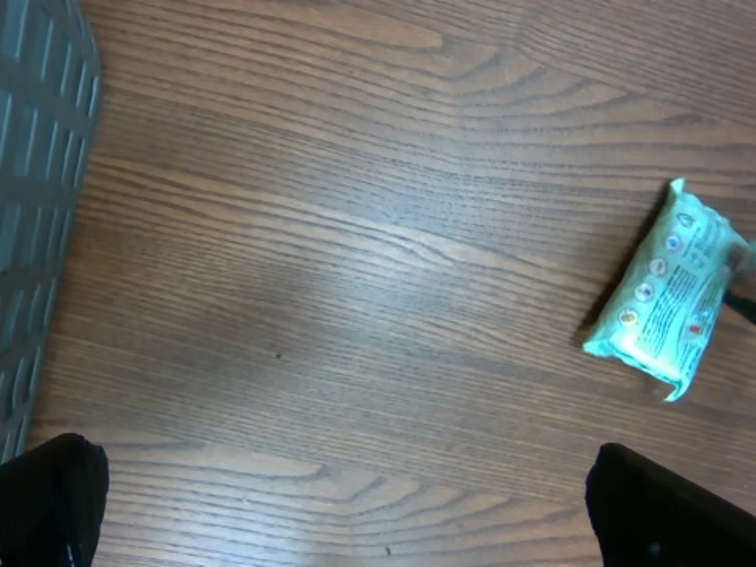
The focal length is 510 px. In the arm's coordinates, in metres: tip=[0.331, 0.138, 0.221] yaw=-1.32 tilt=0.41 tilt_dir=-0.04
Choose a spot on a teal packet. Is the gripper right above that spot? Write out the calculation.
Teal packet: pixel (652, 328)
Going straight down, the gripper lands at: (298, 314)
Gap right in the picture ≈ 0.222 m
Gap up in the picture ≈ -0.007 m
Picture right, in the arm's axes = (cos(yaw), sin(yaw)) = (cos(-1.32), sin(-1.32)) = (0.248, -0.969)
Picture up, in the arm's axes = (-sin(yaw), cos(yaw)) = (0.969, 0.248)
Move = gap right × picture right + gap up × picture up = 0.222 × (0.248, -0.969) + (-0.007) × (0.969, 0.248) = (0.048, -0.217) m
Goal = tip + move = (0.331, 0.138) + (0.048, -0.217) = (0.379, -0.079) m
Distance to move = √(0.048² + (-0.217)²) = 0.222 m
Lined up (within 0.02 m)? 0.222 ≥ 0.02, so no
